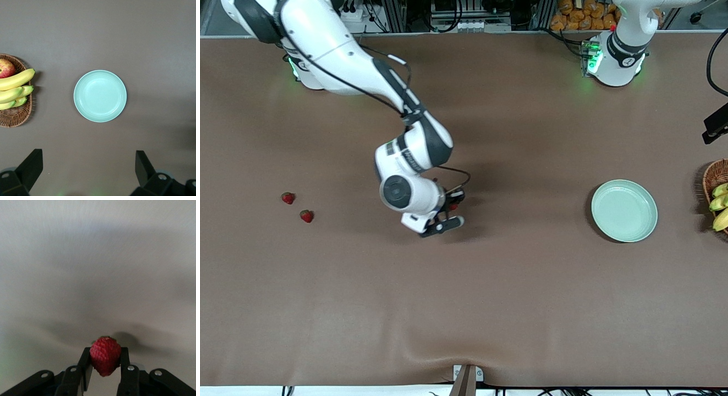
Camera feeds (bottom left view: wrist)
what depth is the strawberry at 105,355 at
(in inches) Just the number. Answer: 5.4
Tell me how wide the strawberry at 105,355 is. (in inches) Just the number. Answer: 1.2
